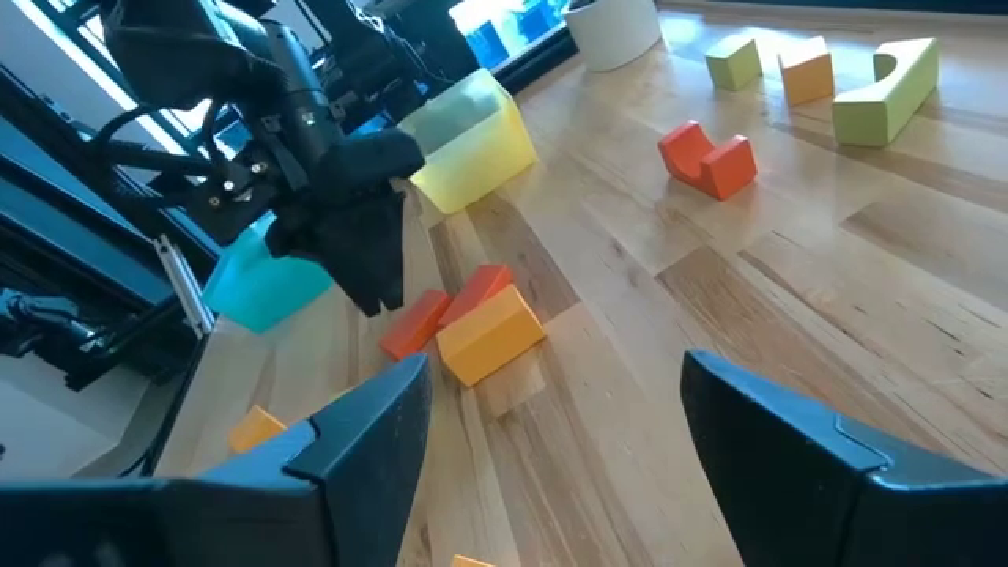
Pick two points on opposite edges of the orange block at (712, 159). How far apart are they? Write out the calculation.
True size ≈ 6.4 cm
Endpoints: (667, 136), (751, 179)
Size in the image = √((751 - 667)² + (179 - 136)²) = 94 px
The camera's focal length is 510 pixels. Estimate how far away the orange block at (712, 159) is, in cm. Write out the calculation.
Distance = focal length × true size / size in the image = 510 × 6.4 / 94 = 34.7 cm
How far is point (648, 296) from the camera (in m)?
0.305
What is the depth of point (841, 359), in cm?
22.0
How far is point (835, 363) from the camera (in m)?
0.221
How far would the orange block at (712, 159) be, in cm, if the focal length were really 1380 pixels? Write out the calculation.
Distance = focal length × true size / size in the image = 1380 × 6.4 / 94 = 94.0 cm
